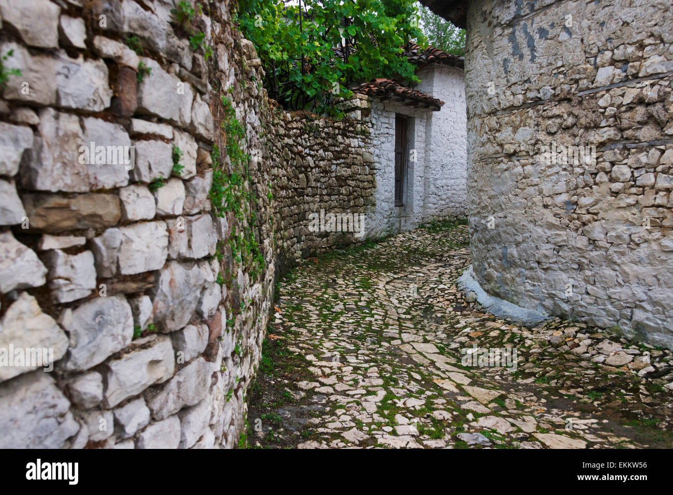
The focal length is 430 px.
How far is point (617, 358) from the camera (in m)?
3.586
